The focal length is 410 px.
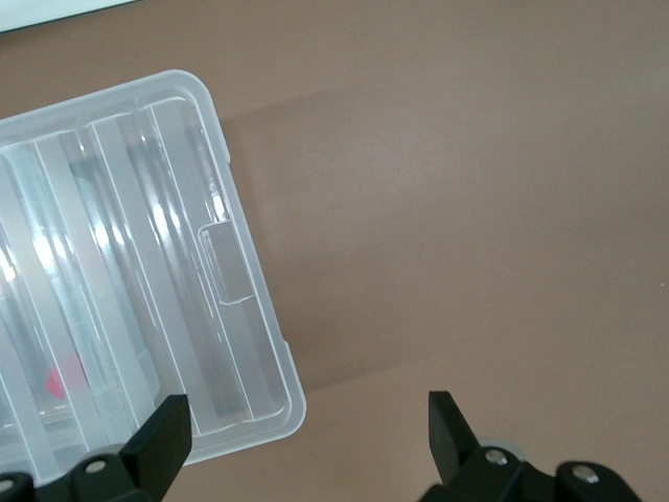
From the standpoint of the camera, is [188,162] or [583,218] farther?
[583,218]

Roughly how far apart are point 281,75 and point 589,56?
17.38 inches

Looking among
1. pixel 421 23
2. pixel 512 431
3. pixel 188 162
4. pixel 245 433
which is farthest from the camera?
pixel 512 431

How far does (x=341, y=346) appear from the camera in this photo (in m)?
0.609

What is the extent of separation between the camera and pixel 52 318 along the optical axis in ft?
1.407

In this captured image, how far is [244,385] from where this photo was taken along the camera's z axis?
44.9 centimetres

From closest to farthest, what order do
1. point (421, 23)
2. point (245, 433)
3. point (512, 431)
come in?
point (245, 433) → point (421, 23) → point (512, 431)

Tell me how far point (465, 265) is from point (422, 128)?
210mm

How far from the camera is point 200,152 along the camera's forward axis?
415 mm

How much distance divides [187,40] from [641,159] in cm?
67.8

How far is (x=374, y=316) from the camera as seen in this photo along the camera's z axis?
60.6cm

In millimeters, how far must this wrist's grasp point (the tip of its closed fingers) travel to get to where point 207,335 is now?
313

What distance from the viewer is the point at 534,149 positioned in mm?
587

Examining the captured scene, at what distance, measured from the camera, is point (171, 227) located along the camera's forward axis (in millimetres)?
430

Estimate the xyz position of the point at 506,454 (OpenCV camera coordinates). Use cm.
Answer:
(4.5, 5.4, 10.7)

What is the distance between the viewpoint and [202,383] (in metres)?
0.454

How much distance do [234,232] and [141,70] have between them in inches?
12.58

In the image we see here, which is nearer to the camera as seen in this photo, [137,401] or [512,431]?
[137,401]

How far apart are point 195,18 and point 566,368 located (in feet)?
2.460

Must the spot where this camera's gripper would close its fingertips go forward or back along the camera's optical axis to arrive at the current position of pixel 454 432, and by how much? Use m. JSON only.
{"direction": "back", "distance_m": 0.045}

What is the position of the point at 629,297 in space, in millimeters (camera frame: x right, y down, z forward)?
(447, 69, 612)

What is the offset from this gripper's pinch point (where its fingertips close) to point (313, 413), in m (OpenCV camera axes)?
(-0.026, 0.186, 0.453)

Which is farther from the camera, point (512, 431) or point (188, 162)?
point (512, 431)

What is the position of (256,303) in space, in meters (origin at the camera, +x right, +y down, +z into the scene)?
(-0.086, 0.054, 0.432)

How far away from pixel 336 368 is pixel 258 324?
0.218 metres

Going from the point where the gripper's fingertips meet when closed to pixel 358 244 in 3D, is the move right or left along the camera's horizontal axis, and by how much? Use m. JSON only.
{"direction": "right", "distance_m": 0.041}

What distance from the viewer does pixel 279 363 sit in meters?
0.438
